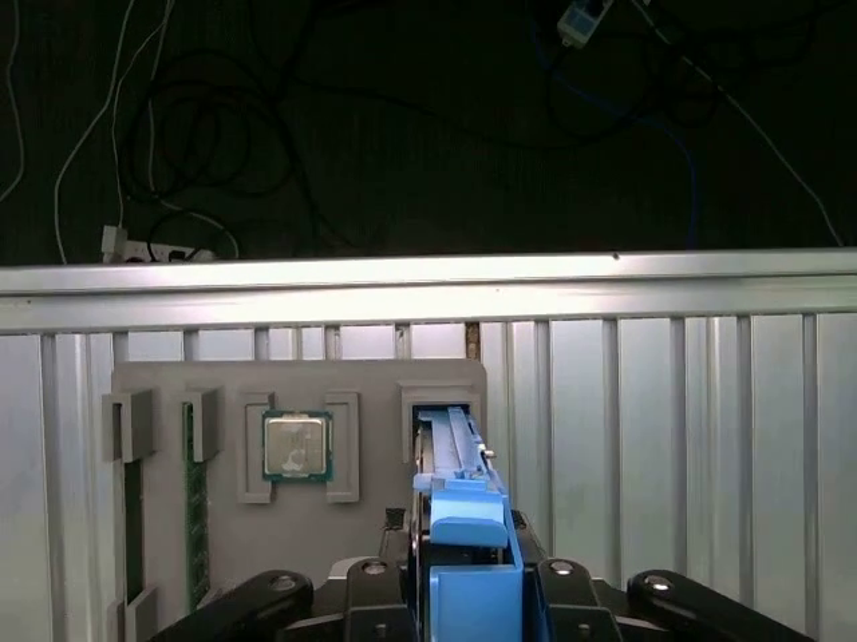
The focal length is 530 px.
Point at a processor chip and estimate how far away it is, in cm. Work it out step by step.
Position in the image: (296, 440)
Opposite edges: (296, 412), (296, 478)
Apparent size = 478 - 412 = 66 px
Physical size: about 3.5 cm
Depth = focal length * physical size / apparent size = 530 * 3.5 / 66 = 28.1 cm
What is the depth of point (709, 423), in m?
0.310
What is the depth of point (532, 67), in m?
1.134
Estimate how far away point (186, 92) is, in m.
1.122
